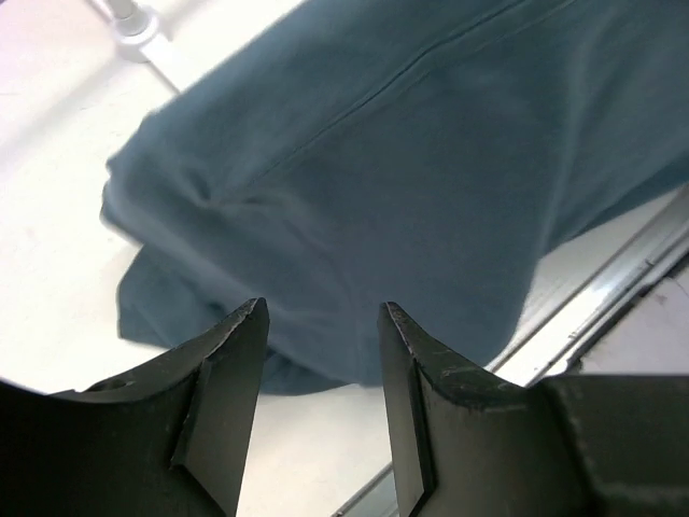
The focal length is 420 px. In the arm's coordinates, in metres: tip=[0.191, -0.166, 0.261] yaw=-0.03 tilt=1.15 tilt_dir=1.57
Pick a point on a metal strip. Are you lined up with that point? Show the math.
Metal strip: at (659, 247)
Going straight down, the gripper lands at: (344, 339)
Error right in the image ≈ 0.281 m
Error up in the image ≈ 0.089 m
Image right, in the arm's axes = (cos(yaw), sin(yaw)) = (cos(-0.03), sin(-0.03)) = (1.000, -0.030)
Image up, in the arm's axes = (-sin(yaw), cos(yaw)) = (0.030, 1.000)
Move = error right × image right + error up × image up = 0.281 × (1.000, -0.030) + 0.089 × (0.030, 1.000) = (0.284, 0.081) m
Target = tip + move = (0.191, -0.166) + (0.284, 0.081) = (0.475, -0.085) m
Distance to move = √(0.284² + 0.081²) = 0.295 m
Lined up (within 0.02 m)? 0.295 ≥ 0.02, so no
